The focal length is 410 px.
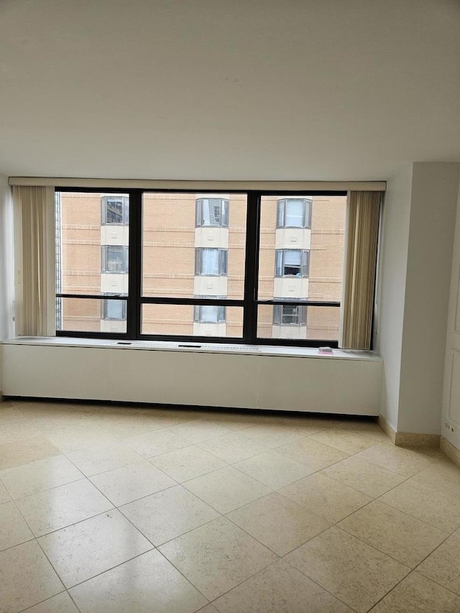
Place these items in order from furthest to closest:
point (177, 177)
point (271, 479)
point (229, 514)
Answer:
point (177, 177) → point (271, 479) → point (229, 514)

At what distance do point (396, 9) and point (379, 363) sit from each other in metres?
3.22

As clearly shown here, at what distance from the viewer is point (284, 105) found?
234 centimetres

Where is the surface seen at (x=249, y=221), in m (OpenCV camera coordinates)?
(0.22, -0.95, 4.57)

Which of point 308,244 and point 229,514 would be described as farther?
point 308,244

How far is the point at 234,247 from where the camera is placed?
4.62 meters

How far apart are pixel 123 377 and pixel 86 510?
6.43 feet

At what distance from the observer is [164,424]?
4.02 m

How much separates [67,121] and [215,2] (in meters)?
1.61

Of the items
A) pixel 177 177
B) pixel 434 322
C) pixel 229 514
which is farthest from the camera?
pixel 177 177

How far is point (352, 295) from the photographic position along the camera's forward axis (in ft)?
14.3

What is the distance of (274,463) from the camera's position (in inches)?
128

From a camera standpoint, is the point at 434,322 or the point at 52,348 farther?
the point at 52,348

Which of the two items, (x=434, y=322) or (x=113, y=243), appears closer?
(x=434, y=322)

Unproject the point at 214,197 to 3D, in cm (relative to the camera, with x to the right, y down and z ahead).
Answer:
(-17, -123, 462)

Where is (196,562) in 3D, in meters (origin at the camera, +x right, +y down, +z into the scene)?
(-0.17, 1.31, 2.10)

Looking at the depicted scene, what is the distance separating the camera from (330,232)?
4504mm

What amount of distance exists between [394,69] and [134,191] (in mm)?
3310

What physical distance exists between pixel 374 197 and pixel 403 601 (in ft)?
11.5

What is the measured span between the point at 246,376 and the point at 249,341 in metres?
0.52

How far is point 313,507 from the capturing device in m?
2.63

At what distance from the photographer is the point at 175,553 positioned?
84.9 inches

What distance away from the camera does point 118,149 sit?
3352mm
